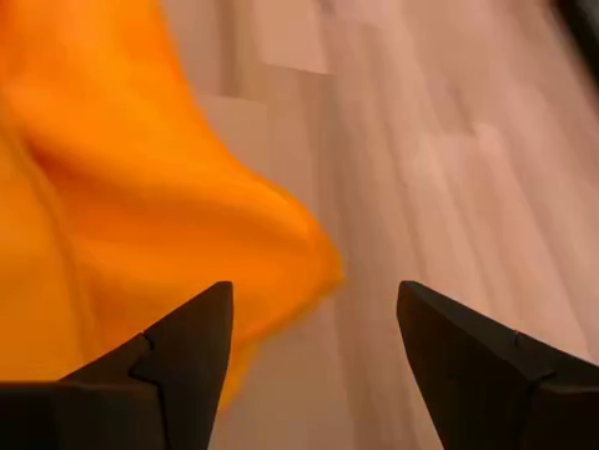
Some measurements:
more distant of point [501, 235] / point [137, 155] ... Point [501, 235]
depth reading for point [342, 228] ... 19 centimetres
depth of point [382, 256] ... 19 centimetres
